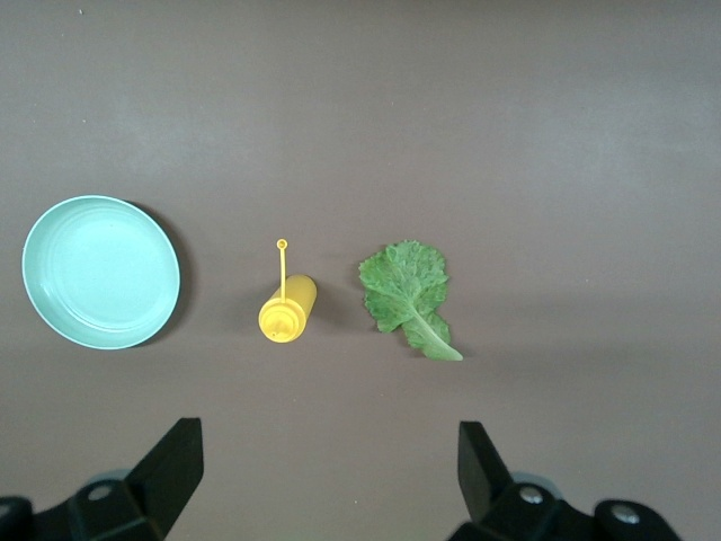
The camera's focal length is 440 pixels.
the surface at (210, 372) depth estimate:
0.59 m
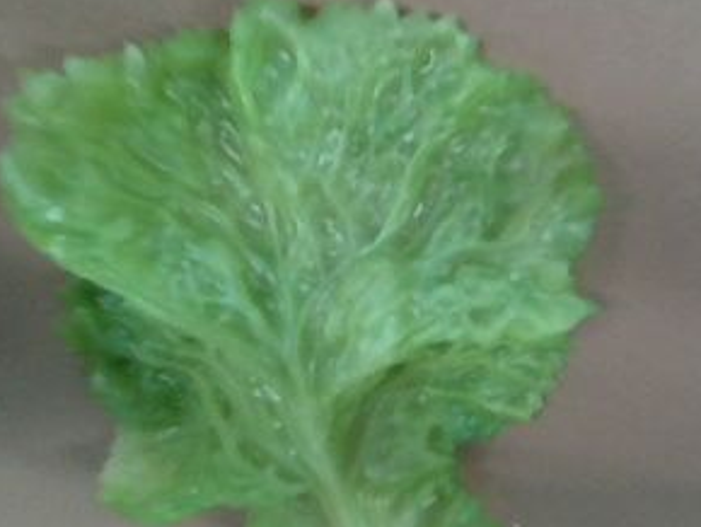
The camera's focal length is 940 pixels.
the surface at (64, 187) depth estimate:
0.18 m
